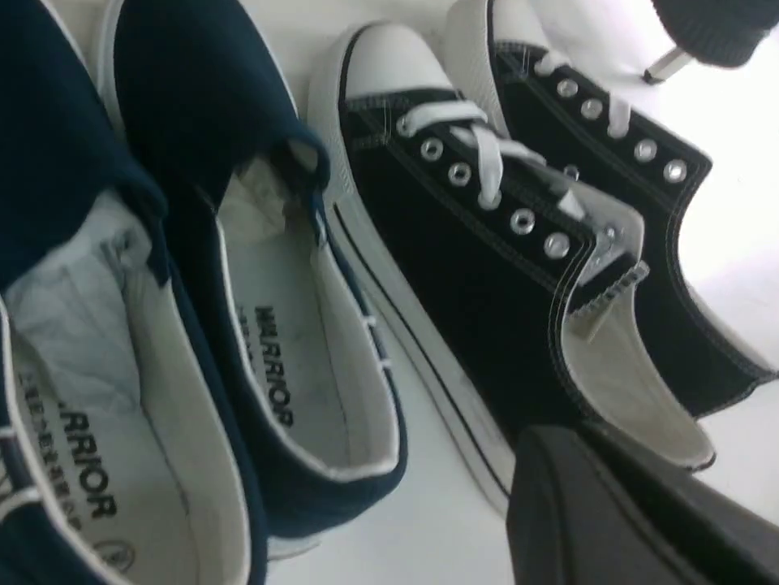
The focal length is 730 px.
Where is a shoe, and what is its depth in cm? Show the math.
Pixel: (497, 275)
Edges: (392, 328), (611, 197)
Size in pixels = √((611 − 392)² + (328 − 197)²) = 255 px
True size ≈ 11.5 cm
Distance = focal length × true size ÷ size in pixels = 730 × 11.5 ÷ 255 = 32.9 cm
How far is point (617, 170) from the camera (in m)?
0.369
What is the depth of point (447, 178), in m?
0.333
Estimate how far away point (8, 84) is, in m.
0.238
